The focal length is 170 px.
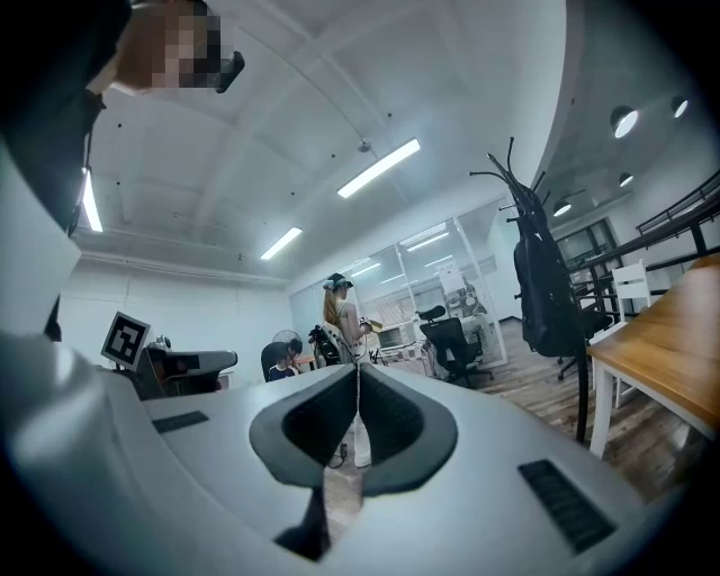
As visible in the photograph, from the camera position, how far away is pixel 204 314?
288.7 centimetres

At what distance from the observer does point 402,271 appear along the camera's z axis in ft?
9.369

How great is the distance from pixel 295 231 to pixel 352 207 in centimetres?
143.5

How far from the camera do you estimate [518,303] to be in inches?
90.06

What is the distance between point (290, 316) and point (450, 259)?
158.50 inches

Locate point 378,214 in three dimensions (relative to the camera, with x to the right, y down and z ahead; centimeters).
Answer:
(33.3, -134.6, 319.3)

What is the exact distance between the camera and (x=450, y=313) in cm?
236.5

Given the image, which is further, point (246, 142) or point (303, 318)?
point (303, 318)

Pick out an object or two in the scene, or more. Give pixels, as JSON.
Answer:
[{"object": "rack", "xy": [513, 174]}, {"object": "backpack", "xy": [545, 286]}]

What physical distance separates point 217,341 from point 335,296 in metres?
3.379

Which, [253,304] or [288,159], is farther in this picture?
[253,304]

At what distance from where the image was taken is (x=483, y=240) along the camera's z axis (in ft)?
7.623

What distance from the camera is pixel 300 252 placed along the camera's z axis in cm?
430.6

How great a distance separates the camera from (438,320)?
1.835m

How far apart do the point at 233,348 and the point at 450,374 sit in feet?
13.596

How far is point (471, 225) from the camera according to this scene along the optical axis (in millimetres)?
2380

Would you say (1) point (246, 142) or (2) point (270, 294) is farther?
(2) point (270, 294)

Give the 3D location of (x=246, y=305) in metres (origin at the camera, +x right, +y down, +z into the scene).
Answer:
(-2.784, 0.549, 3.663)
